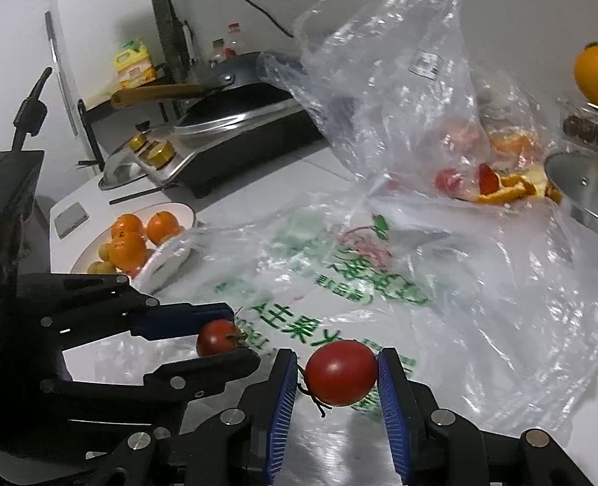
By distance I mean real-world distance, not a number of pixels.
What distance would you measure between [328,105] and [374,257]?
0.27m

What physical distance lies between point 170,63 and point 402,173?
1143 millimetres

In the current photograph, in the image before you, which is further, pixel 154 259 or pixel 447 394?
pixel 154 259

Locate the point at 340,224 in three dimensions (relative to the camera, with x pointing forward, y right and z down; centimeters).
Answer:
(26.8, 3.5, -1.6)

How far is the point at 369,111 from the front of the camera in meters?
0.33

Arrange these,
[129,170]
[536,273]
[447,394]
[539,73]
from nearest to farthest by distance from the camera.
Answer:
[536,273]
[447,394]
[539,73]
[129,170]

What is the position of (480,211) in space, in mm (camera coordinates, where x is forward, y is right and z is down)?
(169, 108, -21)

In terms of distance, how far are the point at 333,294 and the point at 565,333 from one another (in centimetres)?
17.3

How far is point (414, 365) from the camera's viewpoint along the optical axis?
181 millimetres

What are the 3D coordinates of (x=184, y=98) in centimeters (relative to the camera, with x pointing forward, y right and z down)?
(49.2, -20.4, -25.4)

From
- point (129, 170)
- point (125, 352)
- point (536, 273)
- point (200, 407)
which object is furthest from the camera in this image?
point (129, 170)

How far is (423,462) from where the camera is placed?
5.7 cm

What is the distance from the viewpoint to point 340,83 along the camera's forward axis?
32.8 centimetres

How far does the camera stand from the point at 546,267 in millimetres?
128

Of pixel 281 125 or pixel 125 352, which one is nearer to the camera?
pixel 125 352

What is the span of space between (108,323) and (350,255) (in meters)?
0.19

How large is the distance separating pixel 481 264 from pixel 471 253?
11 mm

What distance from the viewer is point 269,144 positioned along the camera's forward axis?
478mm

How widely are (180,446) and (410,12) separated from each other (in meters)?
0.38

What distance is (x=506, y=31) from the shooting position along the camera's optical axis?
35.5 cm

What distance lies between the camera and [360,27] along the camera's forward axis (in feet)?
0.92

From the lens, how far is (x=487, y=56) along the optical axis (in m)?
0.41

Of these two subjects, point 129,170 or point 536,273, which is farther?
point 129,170
